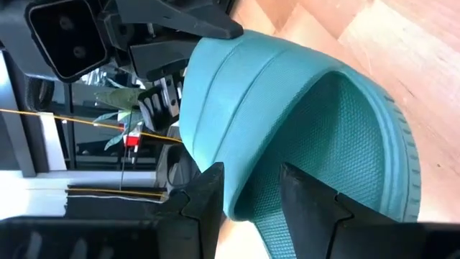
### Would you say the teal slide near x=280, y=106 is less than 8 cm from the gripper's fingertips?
Yes.

